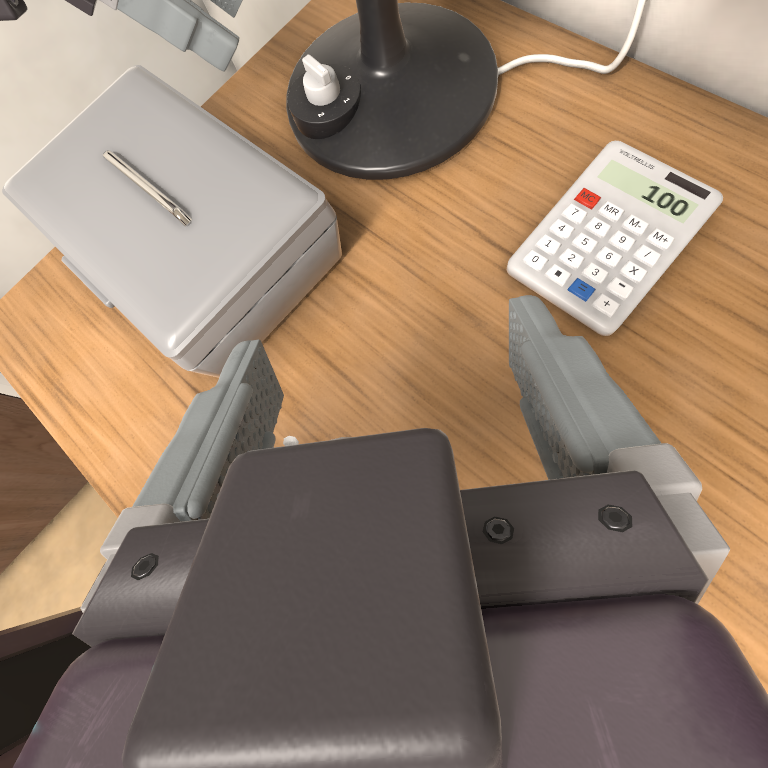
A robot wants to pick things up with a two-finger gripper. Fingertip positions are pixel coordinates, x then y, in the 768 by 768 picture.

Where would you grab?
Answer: [[132, 202], [161, 174]]

